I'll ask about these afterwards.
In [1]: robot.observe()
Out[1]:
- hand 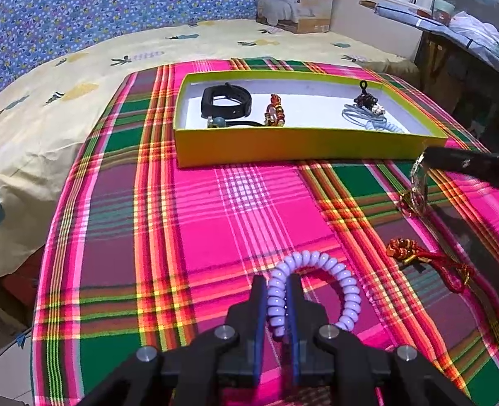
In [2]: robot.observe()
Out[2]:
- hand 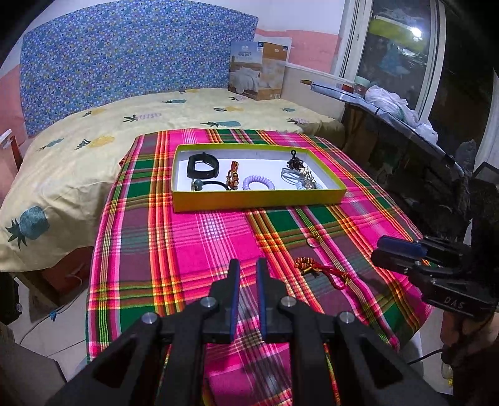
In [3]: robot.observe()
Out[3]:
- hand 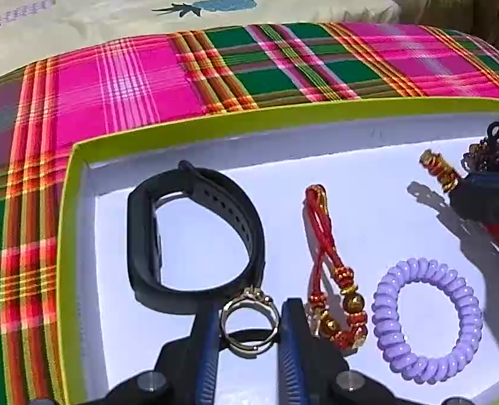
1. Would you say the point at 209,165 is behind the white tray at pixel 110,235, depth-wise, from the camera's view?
yes
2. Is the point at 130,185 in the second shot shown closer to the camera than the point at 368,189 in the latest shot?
no
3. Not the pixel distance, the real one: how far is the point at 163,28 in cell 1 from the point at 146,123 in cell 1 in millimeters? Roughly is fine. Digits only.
1264
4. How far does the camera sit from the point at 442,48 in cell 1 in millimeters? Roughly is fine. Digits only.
667
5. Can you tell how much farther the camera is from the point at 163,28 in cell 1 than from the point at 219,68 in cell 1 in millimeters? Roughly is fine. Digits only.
711
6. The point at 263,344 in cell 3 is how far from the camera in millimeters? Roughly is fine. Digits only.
124
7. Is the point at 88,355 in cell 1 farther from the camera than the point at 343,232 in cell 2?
no
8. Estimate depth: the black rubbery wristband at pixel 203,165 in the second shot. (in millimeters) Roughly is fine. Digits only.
336
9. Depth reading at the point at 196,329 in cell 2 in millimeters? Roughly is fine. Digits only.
62
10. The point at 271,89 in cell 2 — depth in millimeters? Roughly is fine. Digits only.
1349
